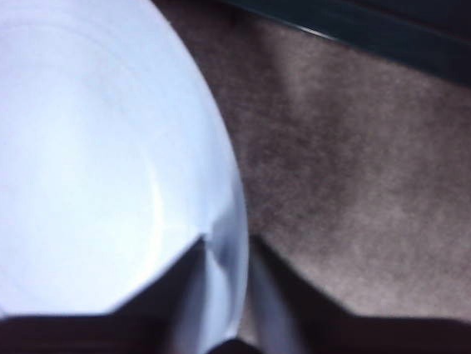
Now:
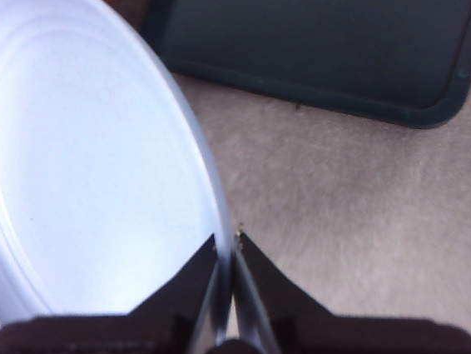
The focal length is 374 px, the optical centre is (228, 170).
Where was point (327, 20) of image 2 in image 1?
out of view
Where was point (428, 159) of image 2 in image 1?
out of view
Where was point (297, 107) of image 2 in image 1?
[233, 25]
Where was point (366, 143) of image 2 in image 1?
[382, 130]
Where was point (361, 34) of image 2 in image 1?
out of view
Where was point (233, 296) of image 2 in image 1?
on the gripper
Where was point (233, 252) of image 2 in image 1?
on the gripper
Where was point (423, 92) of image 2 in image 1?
out of view
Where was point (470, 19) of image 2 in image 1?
out of view
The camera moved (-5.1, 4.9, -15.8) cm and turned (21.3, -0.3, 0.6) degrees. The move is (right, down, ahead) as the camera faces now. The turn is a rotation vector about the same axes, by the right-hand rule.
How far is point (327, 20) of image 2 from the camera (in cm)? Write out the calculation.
Same point in image 1: out of view, so can't triangulate
Depth by eye ~ 28.5 cm
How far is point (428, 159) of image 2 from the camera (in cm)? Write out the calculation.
Same point in image 1: out of view, so can't triangulate
Depth by eye ~ 25.2 cm
